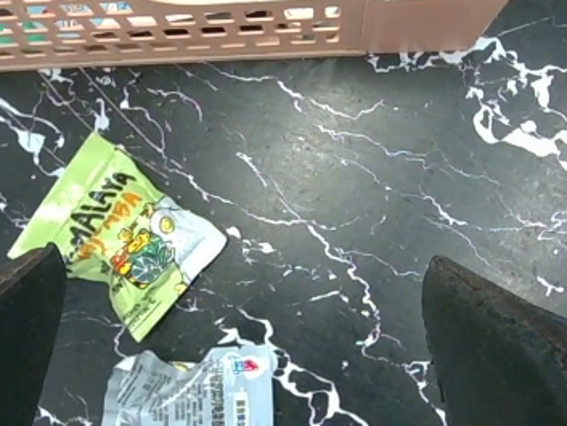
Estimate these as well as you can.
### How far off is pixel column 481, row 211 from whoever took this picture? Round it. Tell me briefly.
The camera is 37 cm from pixel column 481, row 211.

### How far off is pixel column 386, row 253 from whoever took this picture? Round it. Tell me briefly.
The camera is 37 cm from pixel column 386, row 253.

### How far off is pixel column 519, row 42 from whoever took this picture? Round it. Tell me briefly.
The camera is 37 cm from pixel column 519, row 42.

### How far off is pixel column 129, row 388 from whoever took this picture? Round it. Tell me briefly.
The camera is 35 cm from pixel column 129, row 388.

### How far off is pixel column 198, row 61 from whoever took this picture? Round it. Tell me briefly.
The camera is 39 cm from pixel column 198, row 61.

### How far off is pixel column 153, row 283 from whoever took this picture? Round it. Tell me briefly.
The camera is 37 cm from pixel column 153, row 283.

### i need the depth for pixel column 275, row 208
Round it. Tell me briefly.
I'd say 38 cm.

